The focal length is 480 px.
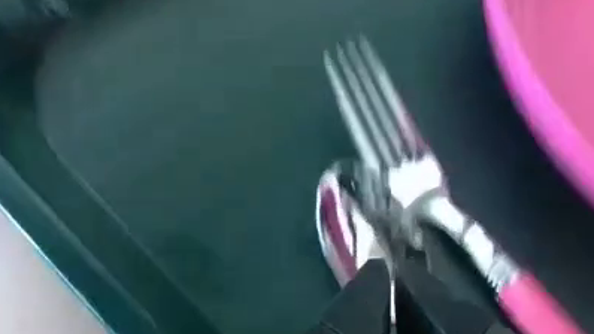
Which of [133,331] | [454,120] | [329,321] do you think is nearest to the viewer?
[329,321]

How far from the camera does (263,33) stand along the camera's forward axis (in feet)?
0.692

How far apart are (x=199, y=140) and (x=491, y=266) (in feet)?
0.386

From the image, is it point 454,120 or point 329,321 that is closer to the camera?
point 329,321

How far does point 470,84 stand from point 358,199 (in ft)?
0.266

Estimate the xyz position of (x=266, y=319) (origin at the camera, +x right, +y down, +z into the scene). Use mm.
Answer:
(-10, 52, 163)

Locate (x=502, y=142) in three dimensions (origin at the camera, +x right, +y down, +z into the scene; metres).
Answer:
(0.088, -0.011, 0.200)

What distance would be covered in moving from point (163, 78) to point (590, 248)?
0.182 metres

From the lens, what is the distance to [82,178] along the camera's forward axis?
0.176 meters

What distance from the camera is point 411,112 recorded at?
0.204 m

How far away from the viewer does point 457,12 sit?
0.743 feet

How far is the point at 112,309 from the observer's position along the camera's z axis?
0.150 metres

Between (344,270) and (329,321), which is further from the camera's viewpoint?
(344,270)

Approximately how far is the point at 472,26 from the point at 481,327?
0.617 feet

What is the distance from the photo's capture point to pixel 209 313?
16.3cm

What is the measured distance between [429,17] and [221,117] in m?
0.108

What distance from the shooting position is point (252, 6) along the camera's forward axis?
217mm

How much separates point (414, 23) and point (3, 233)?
0.598 feet

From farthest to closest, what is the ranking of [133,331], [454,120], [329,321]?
1. [454,120]
2. [133,331]
3. [329,321]

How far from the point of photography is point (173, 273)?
0.551 feet

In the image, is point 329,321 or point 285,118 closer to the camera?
point 329,321

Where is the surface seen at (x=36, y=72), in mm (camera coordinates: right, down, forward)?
(-96, -35, 193)

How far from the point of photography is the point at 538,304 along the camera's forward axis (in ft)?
0.528
